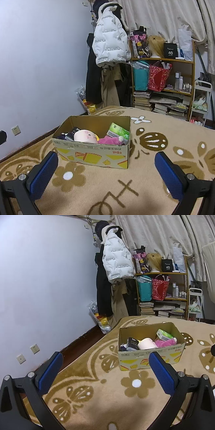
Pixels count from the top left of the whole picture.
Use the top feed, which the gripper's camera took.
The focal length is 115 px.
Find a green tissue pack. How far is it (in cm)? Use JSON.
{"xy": [118, 130], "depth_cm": 38.1}
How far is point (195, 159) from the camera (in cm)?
30.3
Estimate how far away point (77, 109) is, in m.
1.506
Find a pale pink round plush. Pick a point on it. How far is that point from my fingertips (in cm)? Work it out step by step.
Where the fingertips would meet: at (107, 150), depth ≈ 12.9 cm
Pale pink round plush: at (85, 135), depth ≈ 34.0 cm
Ahead = object depth − fingertip depth = 34.0 − 12.9 = 21.1 cm
Right of the fingertips ≈ -6.4 cm
Down from the fingertips ≈ 1.3 cm
Total distance = √(ahead² + right² + down²) = √(21.1² + (-6.4)² + 1.3²) = 22.1 cm
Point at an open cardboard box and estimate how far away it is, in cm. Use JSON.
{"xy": [93, 155], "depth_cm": 33.3}
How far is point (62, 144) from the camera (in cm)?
33.8
